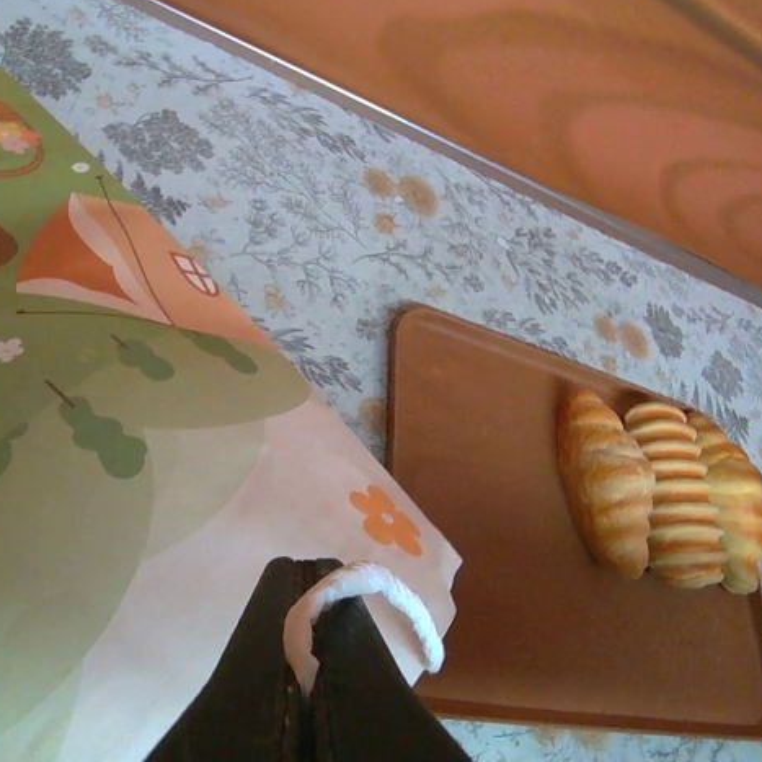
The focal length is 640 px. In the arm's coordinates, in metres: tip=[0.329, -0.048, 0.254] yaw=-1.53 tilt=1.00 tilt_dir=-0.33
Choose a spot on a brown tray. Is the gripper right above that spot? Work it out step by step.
Brown tray: pixel (557, 640)
Going straight down, the gripper lands at: (45, 640)
Gap right in the picture ~ 0.328 m
Gap up in the picture ~ 0.003 m
Picture right, in the arm's axes = (cos(yaw), sin(yaw)) = (cos(-1.53), sin(-1.53)) = (0.041, -0.999)
Picture up, in the arm's axes = (-sin(yaw), cos(yaw)) = (0.999, 0.041)
Move = gap right * picture right + gap up * picture up = 0.328 * (0.041, -0.999) + 0.003 * (0.999, 0.041) = (0.016, -0.328) m
New position = tip + move = (0.329, -0.048) + (0.016, -0.328) = (0.345, -0.376) m
Distance to move = sqrt(0.016**2 + (-0.328)**2) = 0.328 m
Lined up (within 0.02 m)? 0.328 >= 0.02, so no
